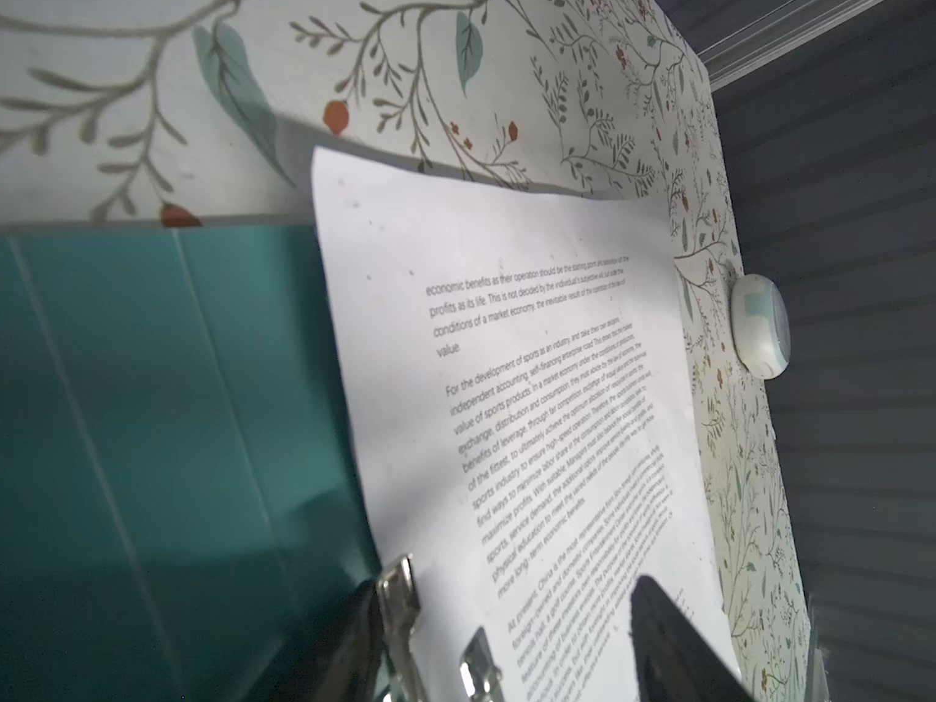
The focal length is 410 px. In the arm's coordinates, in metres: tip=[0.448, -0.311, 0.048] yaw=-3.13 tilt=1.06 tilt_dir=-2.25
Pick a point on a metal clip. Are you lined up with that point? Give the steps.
Metal clip: pixel (400, 602)
Where the gripper would land if it went straight down: (432, 588)
Offset right in the picture: about -0.011 m
Offset up in the picture: about -0.001 m
Picture right, in the arm's axes = (cos(yaw), sin(yaw)) = (cos(-3.13), sin(-3.13)) = (-1.000, -0.012)
Picture up, in the arm's axes = (-sin(yaw), cos(yaw)) = (0.012, -1.000)
Move = offset right * picture right + offset up * picture up = -0.011 * (-1.000, -0.012) + (-0.001) * (0.012, -1.000) = (0.011, 0.001) m
New position = tip + move = (0.448, -0.311) + (0.011, 0.001) = (0.459, -0.310) m
Distance to move = sqrt(0.011^2 + 0.001^2) = 0.011 m
Lined up (within 0.02 m)? 0.011 < 0.02, so yes
